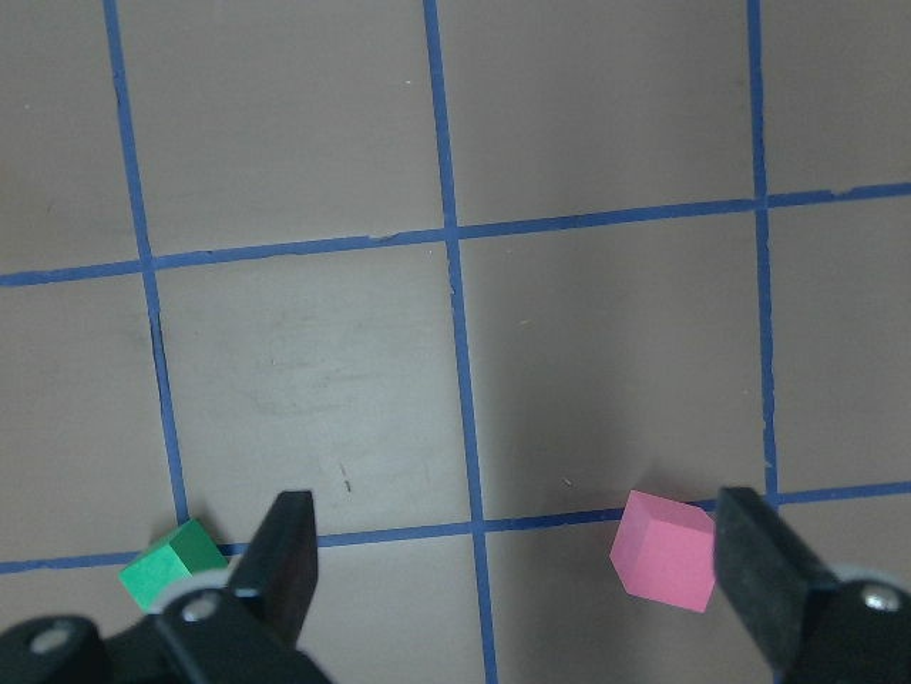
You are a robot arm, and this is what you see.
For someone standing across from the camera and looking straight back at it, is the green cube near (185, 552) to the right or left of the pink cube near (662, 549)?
Right.
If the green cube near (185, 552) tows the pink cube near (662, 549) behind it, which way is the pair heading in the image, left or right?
Left.
